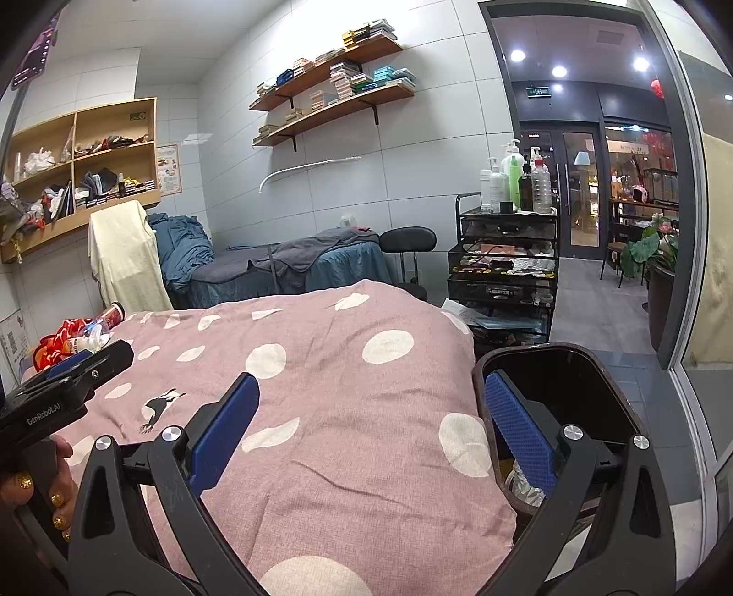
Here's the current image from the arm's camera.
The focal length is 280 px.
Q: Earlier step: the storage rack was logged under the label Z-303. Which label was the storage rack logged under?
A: The storage rack was logged under the label Z-303.
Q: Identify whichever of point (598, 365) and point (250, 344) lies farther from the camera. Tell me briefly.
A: My answer is point (250, 344).
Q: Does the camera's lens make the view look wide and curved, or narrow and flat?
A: The view looks wide and curved, like that of a fisheye lens.
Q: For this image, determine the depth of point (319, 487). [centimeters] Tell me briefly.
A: I'd say 16.6 cm.
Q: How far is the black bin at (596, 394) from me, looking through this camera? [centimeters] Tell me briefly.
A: The camera is 30.1 cm from the black bin at (596, 394).
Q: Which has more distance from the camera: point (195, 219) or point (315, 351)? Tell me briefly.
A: Farther: point (195, 219)
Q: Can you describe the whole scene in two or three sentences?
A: A gripper with blue pads reaches over a bed with a pink cover marked with white spots, next to an open dark bin. Behind it are a second bed with blue-grey covers, a black stool, a black rack with bottles on top, and wall shelves full of small items. On the right, an open doorway leads to another area with ceiling lights and a potted plant.
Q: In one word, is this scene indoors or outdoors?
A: Indoors
